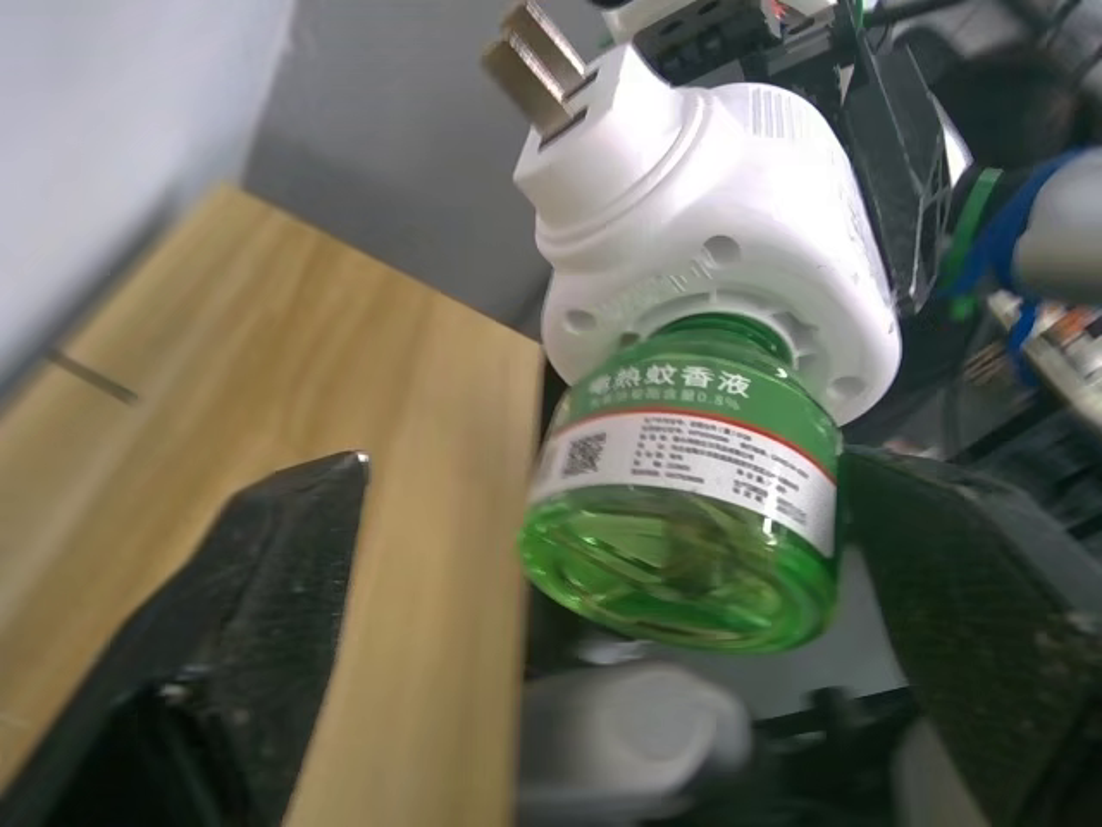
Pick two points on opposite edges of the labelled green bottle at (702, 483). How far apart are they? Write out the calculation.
Physical size ≈ 3.9 cm
Opposite edges: (537, 480), (833, 487)
Size in pixels = √((833 - 537)² + (487 - 480)²) = 296 px
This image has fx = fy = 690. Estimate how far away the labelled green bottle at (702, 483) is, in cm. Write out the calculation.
Distance from the camera = focal length × physical size / size in pixels = 690 × 3.9 / 296 = 9.1 cm
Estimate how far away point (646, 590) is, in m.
0.095
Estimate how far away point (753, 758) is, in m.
0.398
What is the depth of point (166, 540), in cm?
31.7
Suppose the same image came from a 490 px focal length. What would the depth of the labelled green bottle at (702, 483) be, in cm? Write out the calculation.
Distance from the camera = focal length × physical size / size in pixels = 490 × 3.9 / 296 = 6.5 cm
